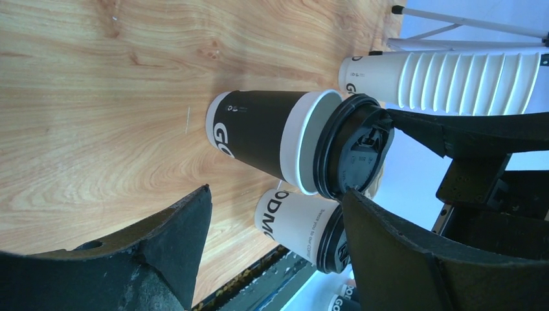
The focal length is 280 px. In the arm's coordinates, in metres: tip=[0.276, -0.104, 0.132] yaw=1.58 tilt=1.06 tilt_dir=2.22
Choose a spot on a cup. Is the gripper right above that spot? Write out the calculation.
Cup: at (298, 218)
Where the gripper would land: (143, 147)
Error right in the image ≈ 0.143 m
Error up in the image ≈ -0.113 m
Image right, in the arm's axes = (cos(yaw), sin(yaw)) = (cos(1.58), sin(1.58)) = (-0.009, 1.000)
Image up, in the arm's axes = (-sin(yaw), cos(yaw)) = (-1.000, -0.009)
Move = error right · image right + error up · image up = 0.143 · (-0.009, 1.000) + (-0.113) · (-1.000, -0.009) = (0.112, 0.144) m
Target = tip + move = (0.276, -0.104) + (0.112, 0.144) = (0.388, 0.040) m
Distance to move = √(0.112² + 0.144²) = 0.182 m
Lined up (within 0.02 m)? 0.182 ≥ 0.02, so no
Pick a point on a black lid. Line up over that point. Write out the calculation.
Black lid: at (355, 139)
Where the gripper would land: (143, 147)
Error right in the image ≈ 0.080 m
Error up in the image ≈ 0.013 m
Image right, in the arm's axes = (cos(yaw), sin(yaw)) = (cos(1.58), sin(1.58)) = (-0.009, 1.000)
Image up, in the arm's axes = (-sin(yaw), cos(yaw)) = (-1.000, -0.009)
Move = error right · image right + error up · image up = 0.080 · (-0.009, 1.000) + 0.013 · (-1.000, -0.009) = (-0.014, 0.080) m
Target = tip + move = (0.276, -0.104) + (-0.014, 0.080) = (0.262, -0.024) m
Distance to move = √((-0.014)² + 0.080²) = 0.081 m
Lined up before the move (within 0.02 m)? 0.081 ≥ 0.02, so no
